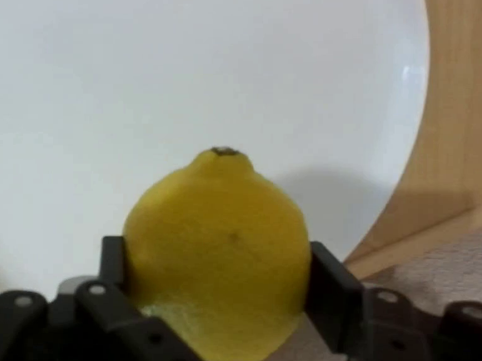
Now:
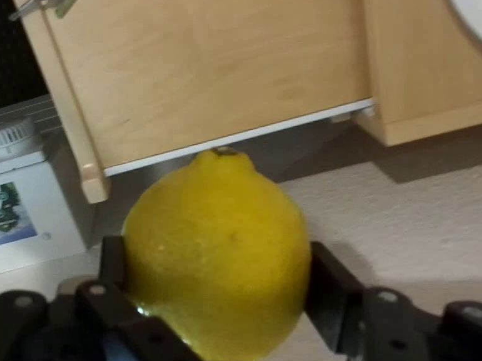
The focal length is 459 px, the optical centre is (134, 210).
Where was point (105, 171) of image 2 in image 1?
out of view
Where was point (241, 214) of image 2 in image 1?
moved
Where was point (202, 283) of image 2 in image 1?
moved
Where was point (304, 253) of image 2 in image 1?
on the gripper
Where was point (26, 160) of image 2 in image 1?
out of view
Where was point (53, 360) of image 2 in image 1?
on the gripper
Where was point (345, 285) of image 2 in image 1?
on the gripper
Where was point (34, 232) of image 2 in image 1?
out of view
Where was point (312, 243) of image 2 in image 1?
on the gripper
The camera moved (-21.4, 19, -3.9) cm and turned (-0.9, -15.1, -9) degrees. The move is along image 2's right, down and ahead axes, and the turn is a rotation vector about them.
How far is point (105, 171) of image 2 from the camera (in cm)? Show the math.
Match in image 1: out of view, so can't triangulate
Depth by eye ≈ 42.4 cm
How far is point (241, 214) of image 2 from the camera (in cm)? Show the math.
Match in image 1: it moved, so can't triangulate
Depth by eye ≈ 14.0 cm
